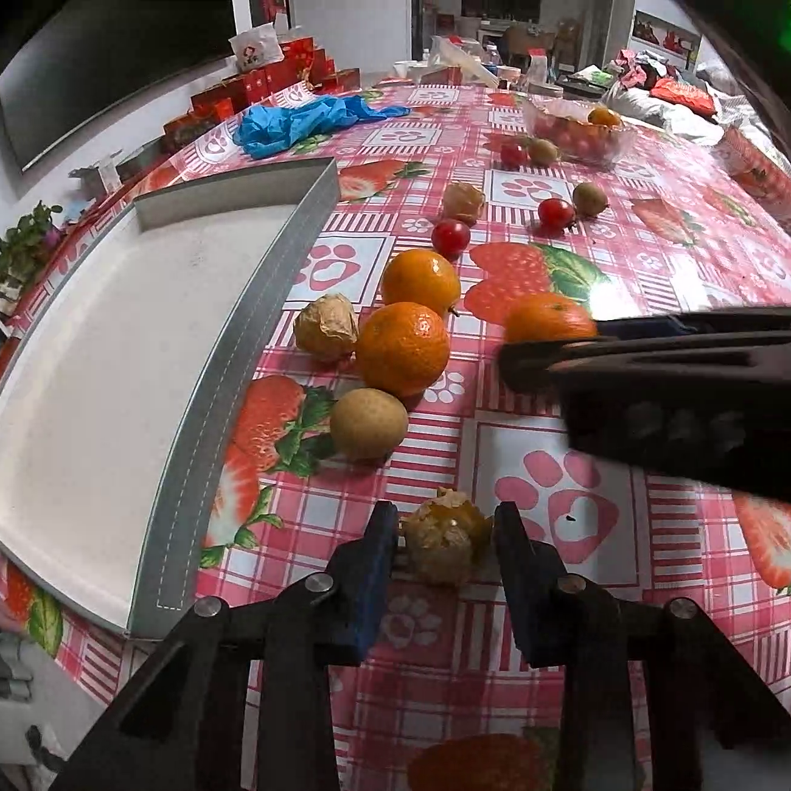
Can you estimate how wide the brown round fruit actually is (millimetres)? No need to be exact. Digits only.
27
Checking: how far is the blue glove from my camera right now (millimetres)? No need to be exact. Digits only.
305
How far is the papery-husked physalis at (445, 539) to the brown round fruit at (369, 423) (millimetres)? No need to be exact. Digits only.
47
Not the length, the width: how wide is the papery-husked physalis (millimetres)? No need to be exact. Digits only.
27
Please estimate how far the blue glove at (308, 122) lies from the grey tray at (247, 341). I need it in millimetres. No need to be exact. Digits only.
345
